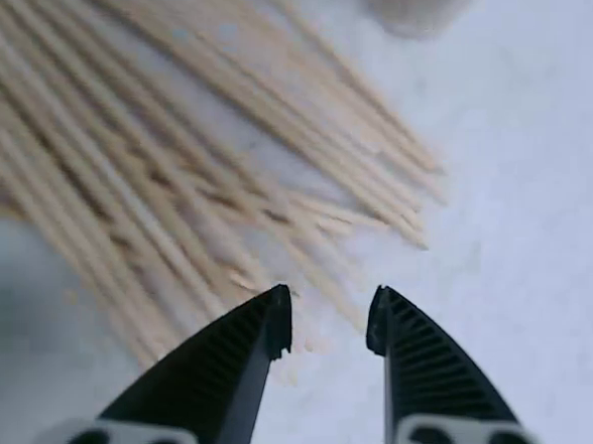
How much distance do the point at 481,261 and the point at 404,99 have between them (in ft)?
0.26

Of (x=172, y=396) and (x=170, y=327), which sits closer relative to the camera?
(x=172, y=396)

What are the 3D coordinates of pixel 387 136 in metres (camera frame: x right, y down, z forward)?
(0.037, -0.035, 0.184)

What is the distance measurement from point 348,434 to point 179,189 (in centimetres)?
12.5

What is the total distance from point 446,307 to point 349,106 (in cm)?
9.8

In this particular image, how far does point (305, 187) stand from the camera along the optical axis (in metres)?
0.18

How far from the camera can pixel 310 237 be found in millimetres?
180

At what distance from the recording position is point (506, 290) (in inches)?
8.18

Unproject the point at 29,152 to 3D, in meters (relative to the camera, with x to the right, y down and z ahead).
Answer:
(-0.092, -0.024, 0.161)

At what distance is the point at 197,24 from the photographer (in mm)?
169

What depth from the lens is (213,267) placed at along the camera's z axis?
0.558ft

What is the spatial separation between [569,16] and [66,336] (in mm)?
258

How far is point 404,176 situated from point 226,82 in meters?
0.08

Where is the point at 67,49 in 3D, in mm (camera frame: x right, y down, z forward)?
(-80, -60, 163)

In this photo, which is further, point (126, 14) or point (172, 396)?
point (126, 14)

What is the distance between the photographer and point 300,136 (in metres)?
0.18

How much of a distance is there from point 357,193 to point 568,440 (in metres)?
0.17

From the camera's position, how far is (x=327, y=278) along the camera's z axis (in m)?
0.18

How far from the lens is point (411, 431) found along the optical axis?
0.07 m

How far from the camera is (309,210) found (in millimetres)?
179
